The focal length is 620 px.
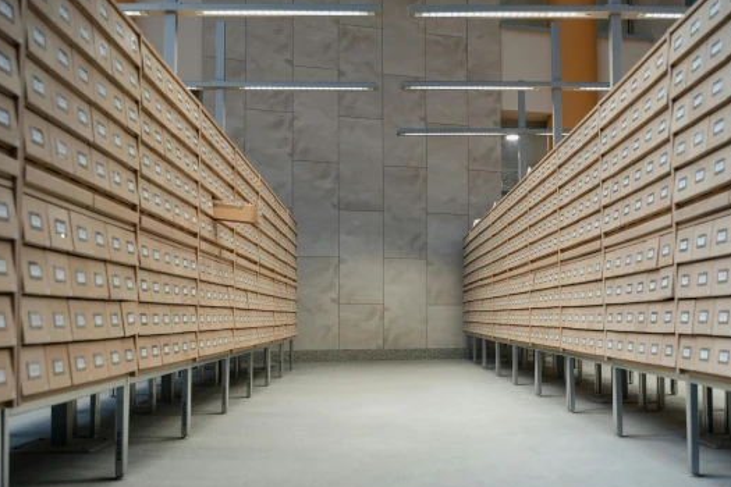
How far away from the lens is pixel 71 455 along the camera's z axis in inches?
170

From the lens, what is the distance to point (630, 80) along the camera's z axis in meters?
4.50

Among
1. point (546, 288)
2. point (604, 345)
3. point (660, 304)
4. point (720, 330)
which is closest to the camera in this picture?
point (720, 330)

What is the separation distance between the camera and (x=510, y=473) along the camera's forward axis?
11.7 ft

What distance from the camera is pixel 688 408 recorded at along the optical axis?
3.47 m

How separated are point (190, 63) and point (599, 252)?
9871 millimetres

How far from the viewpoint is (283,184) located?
1261 cm

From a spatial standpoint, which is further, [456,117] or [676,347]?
[456,117]

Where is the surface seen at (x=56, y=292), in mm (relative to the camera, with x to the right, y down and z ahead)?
(-1390, 228, 2875)

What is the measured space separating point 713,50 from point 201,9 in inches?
181

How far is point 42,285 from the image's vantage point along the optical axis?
277 cm

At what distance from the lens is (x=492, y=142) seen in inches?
518

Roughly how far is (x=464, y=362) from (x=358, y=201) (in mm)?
3867

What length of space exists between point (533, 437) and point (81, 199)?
3519 mm

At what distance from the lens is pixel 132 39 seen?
3949 millimetres

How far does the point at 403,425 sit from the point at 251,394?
2.76m

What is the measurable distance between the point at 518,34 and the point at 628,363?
35.9 feet

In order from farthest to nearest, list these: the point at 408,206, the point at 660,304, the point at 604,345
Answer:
the point at 408,206
the point at 604,345
the point at 660,304

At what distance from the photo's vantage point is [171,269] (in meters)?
4.48

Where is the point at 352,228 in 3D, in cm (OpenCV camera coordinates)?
(-24, -28, 1268)

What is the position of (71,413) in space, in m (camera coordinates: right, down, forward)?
(-2.22, 1.30, 4.75)

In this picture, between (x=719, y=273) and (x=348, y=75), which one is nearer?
(x=719, y=273)
